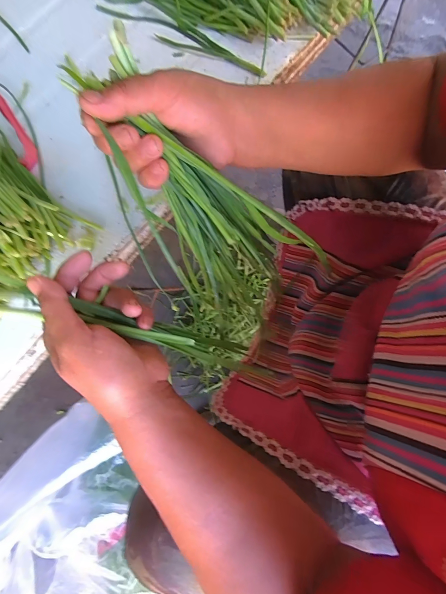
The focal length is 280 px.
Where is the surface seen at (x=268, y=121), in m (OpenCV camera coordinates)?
(0.037, -0.143, 0.228)

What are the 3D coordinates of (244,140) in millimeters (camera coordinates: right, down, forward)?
(18, -130, 232)

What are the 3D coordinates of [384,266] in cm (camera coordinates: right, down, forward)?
(20.1, -3.8, 34.8)

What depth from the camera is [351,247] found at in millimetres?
367

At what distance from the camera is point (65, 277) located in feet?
0.726

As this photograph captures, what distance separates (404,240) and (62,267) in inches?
14.23

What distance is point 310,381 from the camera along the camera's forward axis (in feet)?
1.140

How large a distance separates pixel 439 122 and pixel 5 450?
103.6cm

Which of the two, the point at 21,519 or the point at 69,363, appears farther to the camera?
the point at 21,519

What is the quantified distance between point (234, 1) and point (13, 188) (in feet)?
1.177

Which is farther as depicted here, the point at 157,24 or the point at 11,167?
the point at 157,24

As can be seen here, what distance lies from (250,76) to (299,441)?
0.455 metres

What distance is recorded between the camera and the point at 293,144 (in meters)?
0.243

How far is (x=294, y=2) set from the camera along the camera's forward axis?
0.347 meters

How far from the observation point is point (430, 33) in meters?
0.856

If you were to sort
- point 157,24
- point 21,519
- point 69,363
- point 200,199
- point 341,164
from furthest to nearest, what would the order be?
point 21,519, point 157,24, point 341,164, point 200,199, point 69,363

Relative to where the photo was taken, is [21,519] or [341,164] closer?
[341,164]

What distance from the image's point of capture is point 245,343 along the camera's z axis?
749 millimetres

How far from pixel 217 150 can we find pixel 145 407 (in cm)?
20.8

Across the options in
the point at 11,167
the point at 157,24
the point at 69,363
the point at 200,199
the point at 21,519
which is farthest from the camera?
the point at 21,519

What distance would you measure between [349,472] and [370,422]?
0.114 m

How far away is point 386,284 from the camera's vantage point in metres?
0.322

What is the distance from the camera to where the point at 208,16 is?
14.97 inches
